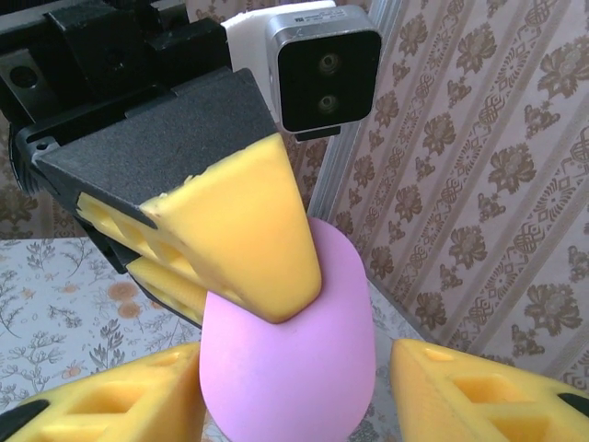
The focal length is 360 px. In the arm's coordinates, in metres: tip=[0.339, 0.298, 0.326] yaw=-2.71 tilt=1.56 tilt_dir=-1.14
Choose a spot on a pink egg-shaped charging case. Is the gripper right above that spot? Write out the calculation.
Pink egg-shaped charging case: pixel (291, 381)
Spot straight below the gripper: (301, 357)
Offset right in the image ≈ -0.005 m
Offset up in the image ≈ -0.014 m
Image right, in the arm's axes = (cos(yaw), sin(yaw)) = (cos(-2.71), sin(-2.71)) = (-0.908, -0.418)
Image up, in the arm's axes = (-sin(yaw), cos(yaw)) = (0.418, -0.908)
Move = offset right × image right + offset up × image up = -0.005 × (-0.908, -0.418) + (-0.014) × (0.418, -0.908) = (-0.001, 0.015) m
Target = tip + move = (0.339, 0.298) + (-0.001, 0.015) = (0.338, 0.313) m
Length of the move = √((-0.001)² + 0.015²) = 0.015 m
Lined up (within 0.02 m)? 0.015 < 0.02, so yes
